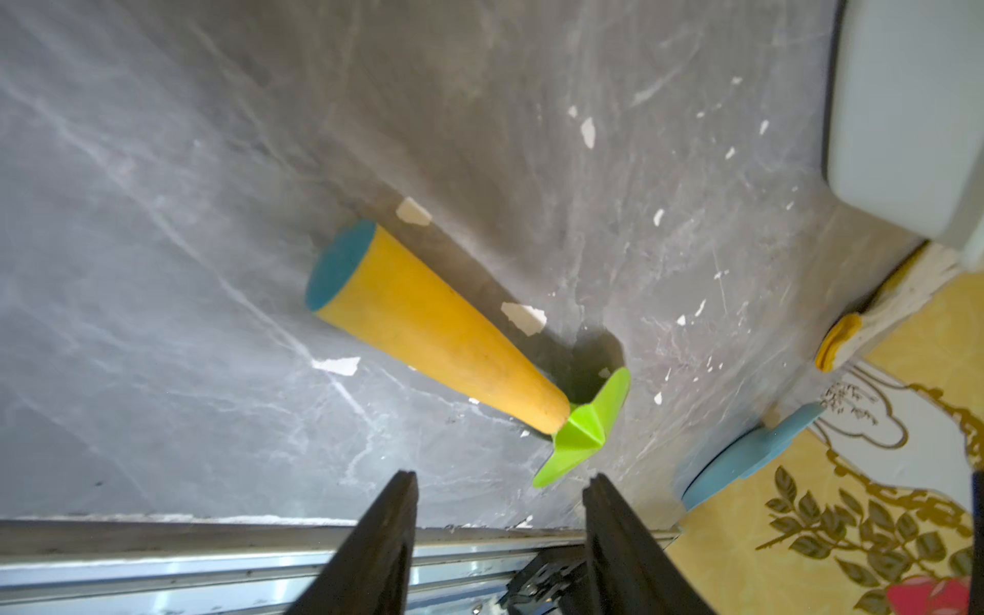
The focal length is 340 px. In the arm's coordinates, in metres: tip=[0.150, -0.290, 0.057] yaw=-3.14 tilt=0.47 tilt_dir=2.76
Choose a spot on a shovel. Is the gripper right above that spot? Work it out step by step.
Shovel: at (443, 329)
Going straight down, the gripper lands at: (435, 360)
Gap right in the picture ≈ -0.002 m
Gap up in the picture ≈ 0.037 m
Picture right, in the arm's axes = (cos(yaw), sin(yaw)) = (cos(-3.14), sin(-3.14)) = (-1.000, -0.002)
Picture up, in the arm's axes = (-sin(yaw), cos(yaw)) = (0.002, -1.000)
Move = gap right · picture right + gap up · picture up = -0.002 · (-1.000, -0.002) + 0.037 · (0.002, -1.000) = (0.002, -0.037) m
New position = tip + move = (0.150, -0.290) + (0.002, -0.037) = (0.152, -0.327) m
Length of the move = √(0.002² + (-0.037)²) = 0.037 m
Lined up (within 0.02 m)? 0.037 ≥ 0.02, so no
